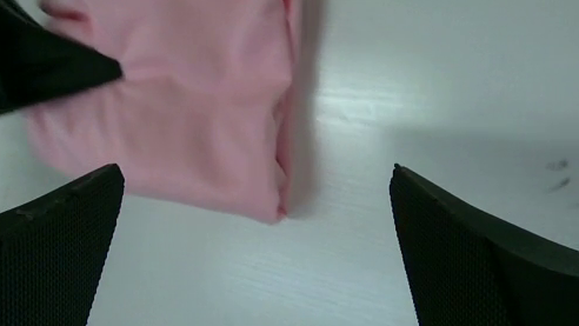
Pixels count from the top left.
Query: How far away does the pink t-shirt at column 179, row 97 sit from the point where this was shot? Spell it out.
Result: Thirty-two centimetres.
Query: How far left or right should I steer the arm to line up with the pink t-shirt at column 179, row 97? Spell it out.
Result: Six centimetres to the left.
